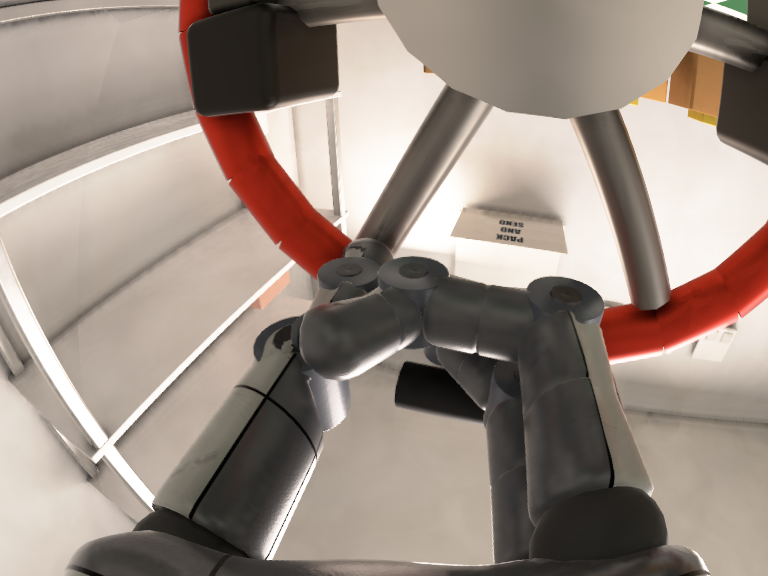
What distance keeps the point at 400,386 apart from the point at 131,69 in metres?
1.267

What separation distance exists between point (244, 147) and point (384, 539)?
173.9 centimetres

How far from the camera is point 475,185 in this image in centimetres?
164.6

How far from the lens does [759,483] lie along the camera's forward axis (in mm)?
1287

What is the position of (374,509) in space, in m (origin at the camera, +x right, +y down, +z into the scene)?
(-0.043, 1.005, 1.579)

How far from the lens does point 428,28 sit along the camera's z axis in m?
0.063

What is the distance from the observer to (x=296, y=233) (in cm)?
14.3

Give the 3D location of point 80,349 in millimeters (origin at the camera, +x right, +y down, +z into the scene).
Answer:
(-760, 154, 765)

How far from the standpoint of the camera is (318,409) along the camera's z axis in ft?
0.264

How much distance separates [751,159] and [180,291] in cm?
222.9

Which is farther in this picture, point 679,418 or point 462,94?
point 679,418

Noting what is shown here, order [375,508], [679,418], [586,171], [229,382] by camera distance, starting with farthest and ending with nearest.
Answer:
1. [679,418]
2. [375,508]
3. [586,171]
4. [229,382]

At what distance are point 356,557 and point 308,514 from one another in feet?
1.009

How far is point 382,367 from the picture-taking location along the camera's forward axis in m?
2.399

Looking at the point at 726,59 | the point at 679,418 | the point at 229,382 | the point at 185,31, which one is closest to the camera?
the point at 726,59

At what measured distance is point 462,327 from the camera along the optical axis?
7.9 cm

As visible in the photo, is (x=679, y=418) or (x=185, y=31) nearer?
(x=185, y=31)

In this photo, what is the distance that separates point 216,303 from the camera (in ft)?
3.063

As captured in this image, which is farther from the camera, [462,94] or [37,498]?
[37,498]

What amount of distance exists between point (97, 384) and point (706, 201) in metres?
2.200

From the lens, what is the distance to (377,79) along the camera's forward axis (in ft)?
5.037

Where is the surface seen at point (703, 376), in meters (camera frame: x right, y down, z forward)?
(1.818, 0.504, 1.664)

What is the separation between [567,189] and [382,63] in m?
0.959
